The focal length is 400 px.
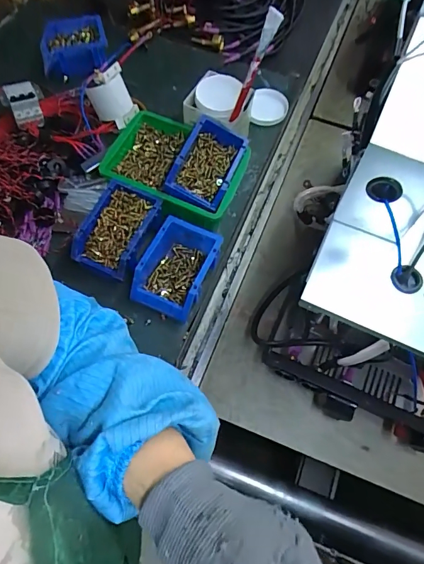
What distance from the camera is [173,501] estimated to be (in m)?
0.24

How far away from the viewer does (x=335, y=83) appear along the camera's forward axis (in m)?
1.03

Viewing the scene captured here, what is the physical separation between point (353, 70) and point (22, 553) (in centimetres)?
115.8

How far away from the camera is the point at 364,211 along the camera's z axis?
39.9 centimetres

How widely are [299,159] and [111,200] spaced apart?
1.439 feet

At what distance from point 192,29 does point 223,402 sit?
3.054 ft

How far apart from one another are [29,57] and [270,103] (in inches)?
27.24

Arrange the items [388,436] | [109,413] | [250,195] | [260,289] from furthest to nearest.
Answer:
[250,195] > [260,289] > [388,436] > [109,413]

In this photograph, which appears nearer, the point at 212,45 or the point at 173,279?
the point at 173,279

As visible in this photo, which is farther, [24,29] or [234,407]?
[24,29]

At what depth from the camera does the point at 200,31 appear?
1.00 m

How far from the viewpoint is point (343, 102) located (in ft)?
3.17

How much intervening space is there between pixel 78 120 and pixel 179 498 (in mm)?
834

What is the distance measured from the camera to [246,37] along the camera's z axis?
105.6 cm

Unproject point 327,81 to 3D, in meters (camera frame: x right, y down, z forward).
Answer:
(0.311, -0.540, 1.068)

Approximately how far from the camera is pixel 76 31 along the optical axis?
0.90m

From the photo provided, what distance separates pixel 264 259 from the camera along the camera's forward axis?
0.77m

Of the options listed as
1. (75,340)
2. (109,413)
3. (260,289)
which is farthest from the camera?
(260,289)

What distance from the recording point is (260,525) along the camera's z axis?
0.755 feet

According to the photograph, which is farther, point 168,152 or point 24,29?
point 24,29

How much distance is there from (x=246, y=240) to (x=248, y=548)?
24.54 inches

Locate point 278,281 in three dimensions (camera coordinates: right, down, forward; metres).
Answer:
(0.124, -0.001, 0.732)

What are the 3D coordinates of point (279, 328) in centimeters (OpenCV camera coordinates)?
(12.1, 8.4, 70.8)
